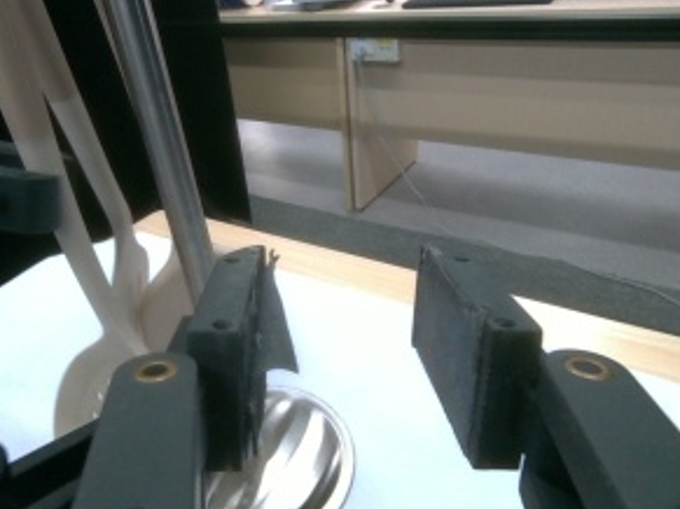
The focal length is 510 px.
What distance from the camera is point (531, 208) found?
6.322 ft

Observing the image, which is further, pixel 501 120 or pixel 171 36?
pixel 501 120

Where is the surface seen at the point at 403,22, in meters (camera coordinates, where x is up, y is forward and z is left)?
(0.628, 1.384, -0.168)

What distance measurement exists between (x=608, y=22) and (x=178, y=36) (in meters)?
1.091

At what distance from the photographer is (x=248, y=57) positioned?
6.060 feet

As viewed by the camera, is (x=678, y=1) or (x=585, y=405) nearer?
(x=585, y=405)

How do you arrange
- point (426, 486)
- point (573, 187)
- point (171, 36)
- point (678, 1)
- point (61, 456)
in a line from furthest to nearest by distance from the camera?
point (573, 187), point (171, 36), point (678, 1), point (426, 486), point (61, 456)

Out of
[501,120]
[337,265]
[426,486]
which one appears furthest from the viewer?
[501,120]

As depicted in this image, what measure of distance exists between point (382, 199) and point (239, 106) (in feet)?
2.238

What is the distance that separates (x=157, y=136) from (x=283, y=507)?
25.8cm

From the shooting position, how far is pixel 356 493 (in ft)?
1.148

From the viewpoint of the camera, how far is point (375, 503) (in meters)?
0.343

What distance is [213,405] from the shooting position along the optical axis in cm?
7.3

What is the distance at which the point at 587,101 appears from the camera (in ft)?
4.706

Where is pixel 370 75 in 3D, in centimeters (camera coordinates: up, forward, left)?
(59.8, 171.0, -9.8)

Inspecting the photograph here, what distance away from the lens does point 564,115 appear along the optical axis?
1.485 meters

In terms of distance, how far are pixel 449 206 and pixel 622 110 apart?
0.692 meters

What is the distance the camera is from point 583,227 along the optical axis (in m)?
1.807

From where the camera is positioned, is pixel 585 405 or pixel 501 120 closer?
pixel 585 405

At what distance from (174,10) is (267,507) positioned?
155.4 cm

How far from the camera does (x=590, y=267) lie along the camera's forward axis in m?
1.615

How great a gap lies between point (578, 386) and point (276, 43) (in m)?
1.874

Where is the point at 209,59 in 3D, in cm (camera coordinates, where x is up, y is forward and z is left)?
(60.0, 152.5, 40.3)
